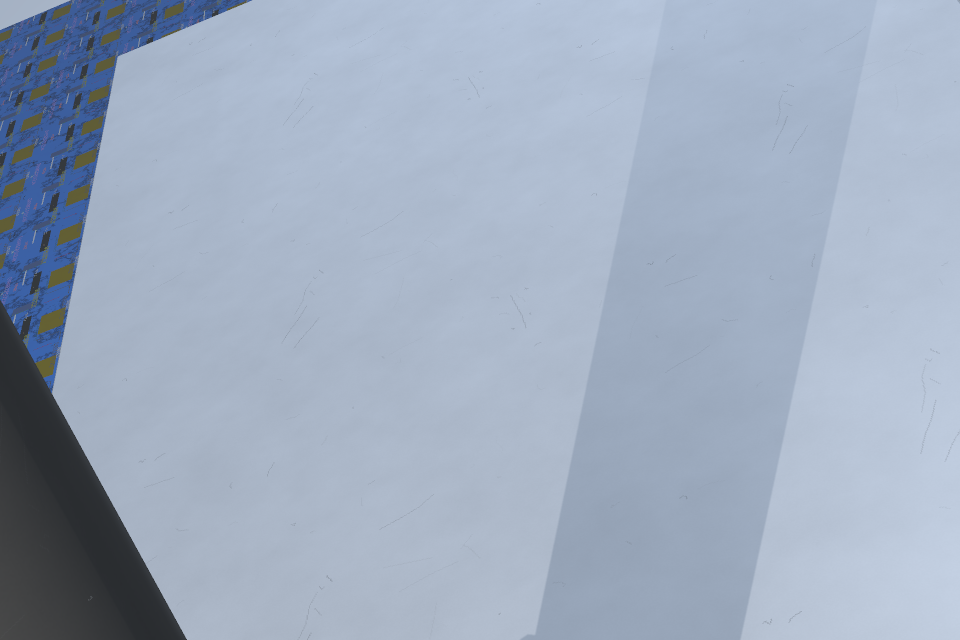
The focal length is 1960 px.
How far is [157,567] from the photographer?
1035 mm

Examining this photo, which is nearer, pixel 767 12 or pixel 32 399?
pixel 32 399

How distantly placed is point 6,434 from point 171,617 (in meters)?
0.077

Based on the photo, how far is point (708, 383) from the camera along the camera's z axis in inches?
38.54

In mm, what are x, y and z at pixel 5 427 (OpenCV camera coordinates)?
(-99, 22, 410)

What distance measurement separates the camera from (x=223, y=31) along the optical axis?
5.455ft

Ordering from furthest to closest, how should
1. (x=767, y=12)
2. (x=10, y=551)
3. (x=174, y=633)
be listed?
(x=767, y=12), (x=174, y=633), (x=10, y=551)

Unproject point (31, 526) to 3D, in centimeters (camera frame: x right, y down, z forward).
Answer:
(-9.5, 4.4, 41.6)

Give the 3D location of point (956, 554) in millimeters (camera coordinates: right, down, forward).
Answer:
(197, 97, 813)

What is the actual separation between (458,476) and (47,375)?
2179 millimetres

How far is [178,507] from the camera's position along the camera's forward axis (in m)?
1.075

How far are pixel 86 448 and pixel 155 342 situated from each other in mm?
103

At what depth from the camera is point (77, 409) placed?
1.213 meters

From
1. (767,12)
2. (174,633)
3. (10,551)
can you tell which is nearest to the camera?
(10,551)

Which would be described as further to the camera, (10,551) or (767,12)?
(767,12)

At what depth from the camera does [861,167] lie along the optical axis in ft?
3.575

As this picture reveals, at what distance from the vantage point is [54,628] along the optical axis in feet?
1.385

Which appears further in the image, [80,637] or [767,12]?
[767,12]

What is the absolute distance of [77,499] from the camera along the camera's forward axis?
0.430 metres

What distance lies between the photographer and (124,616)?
0.438 meters

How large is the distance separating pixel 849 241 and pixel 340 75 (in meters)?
0.561

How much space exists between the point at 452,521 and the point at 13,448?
22.29 inches

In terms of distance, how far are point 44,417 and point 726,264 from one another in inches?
26.73
